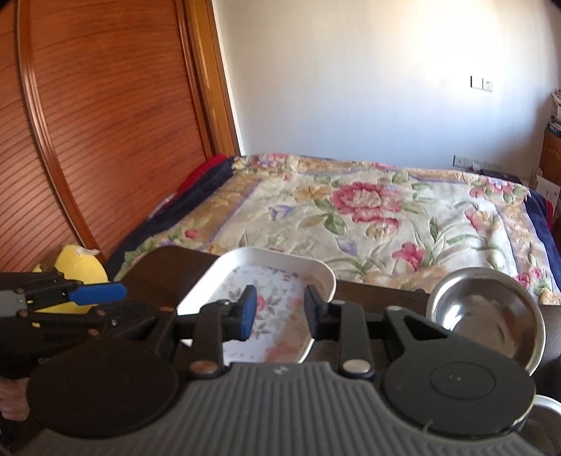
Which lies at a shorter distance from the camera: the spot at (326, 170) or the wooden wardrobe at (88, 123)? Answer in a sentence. It's the wooden wardrobe at (88, 123).
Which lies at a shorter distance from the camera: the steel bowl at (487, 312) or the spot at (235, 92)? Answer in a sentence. It's the steel bowl at (487, 312).
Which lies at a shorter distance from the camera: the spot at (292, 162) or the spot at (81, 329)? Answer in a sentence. It's the spot at (81, 329).
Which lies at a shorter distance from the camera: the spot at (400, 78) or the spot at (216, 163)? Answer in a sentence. It's the spot at (216, 163).
